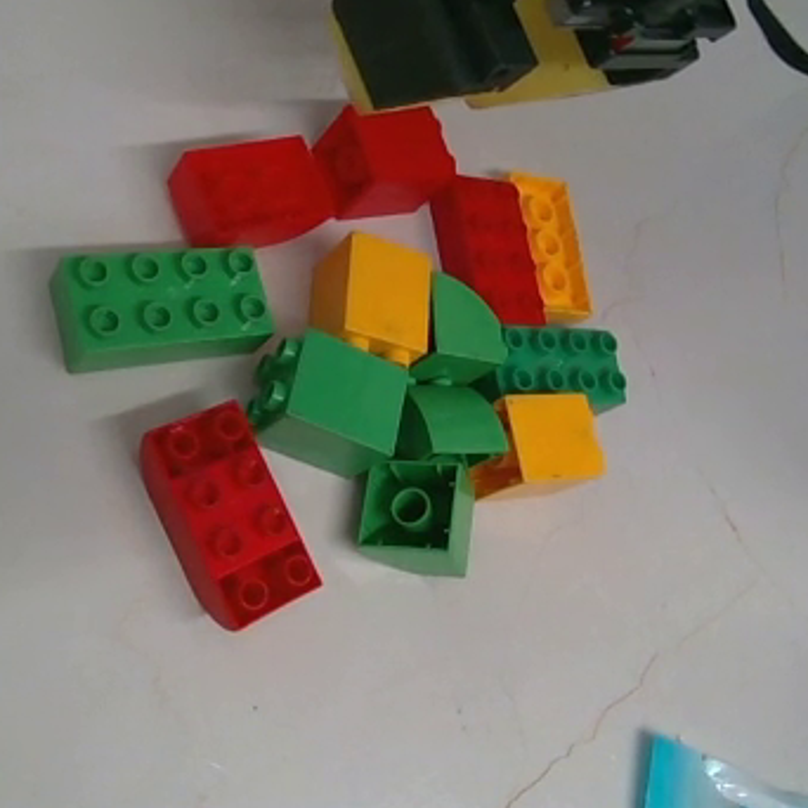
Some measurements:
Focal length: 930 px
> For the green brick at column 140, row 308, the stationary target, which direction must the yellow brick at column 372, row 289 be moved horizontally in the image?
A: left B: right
A
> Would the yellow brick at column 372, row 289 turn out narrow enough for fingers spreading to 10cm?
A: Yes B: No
A
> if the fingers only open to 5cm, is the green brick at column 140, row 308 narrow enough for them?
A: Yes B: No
A
